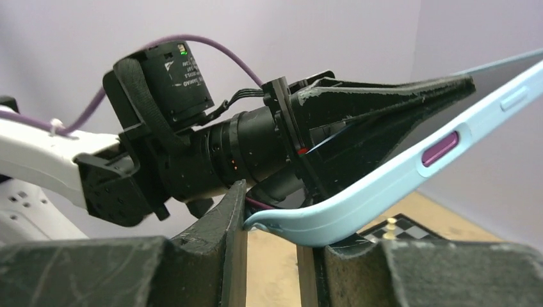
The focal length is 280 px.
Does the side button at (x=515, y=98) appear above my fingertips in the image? yes
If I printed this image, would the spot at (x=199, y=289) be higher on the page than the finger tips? no
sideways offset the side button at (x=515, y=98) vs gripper right 88 mm
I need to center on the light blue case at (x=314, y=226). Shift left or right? right
